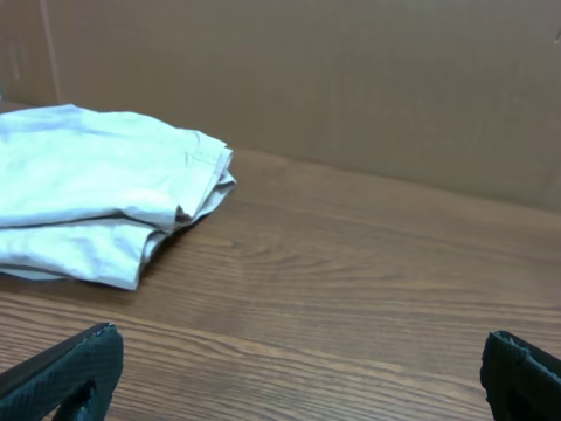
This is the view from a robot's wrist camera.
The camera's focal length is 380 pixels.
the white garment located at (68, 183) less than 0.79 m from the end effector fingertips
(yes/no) yes
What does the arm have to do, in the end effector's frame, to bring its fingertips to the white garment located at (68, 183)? 0.226 m to the left / 0.062 m down / 0.264 m forward
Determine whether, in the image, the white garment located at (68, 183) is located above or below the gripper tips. above
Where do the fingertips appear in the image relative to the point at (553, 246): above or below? below
